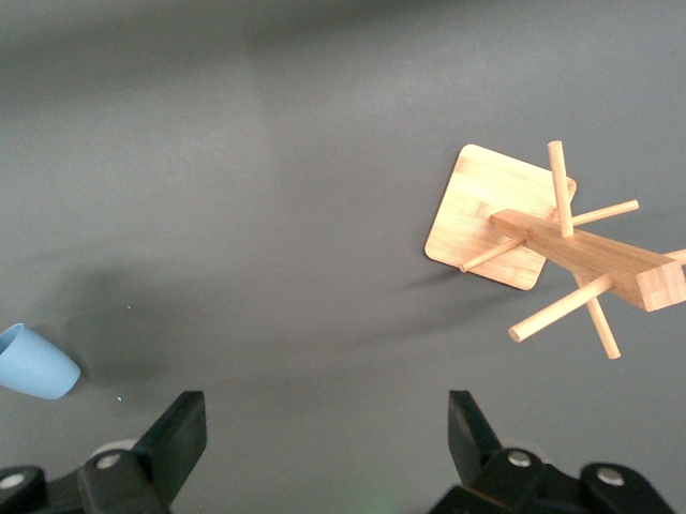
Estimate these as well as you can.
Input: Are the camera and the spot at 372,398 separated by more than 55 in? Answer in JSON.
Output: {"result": false}
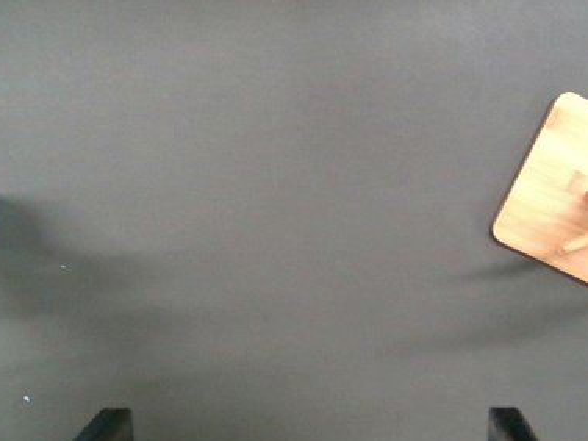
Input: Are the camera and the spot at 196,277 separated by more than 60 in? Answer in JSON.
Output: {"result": false}
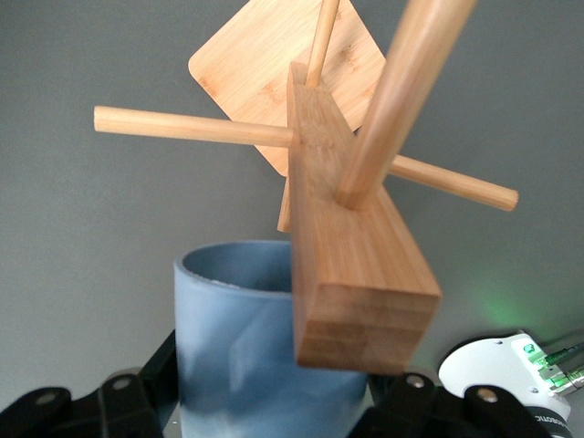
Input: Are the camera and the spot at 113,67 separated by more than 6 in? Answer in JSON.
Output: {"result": true}
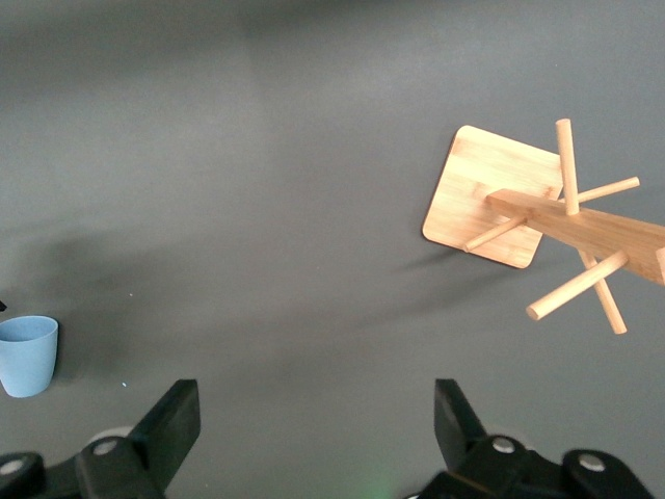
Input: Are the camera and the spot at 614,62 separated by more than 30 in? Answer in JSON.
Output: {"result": false}
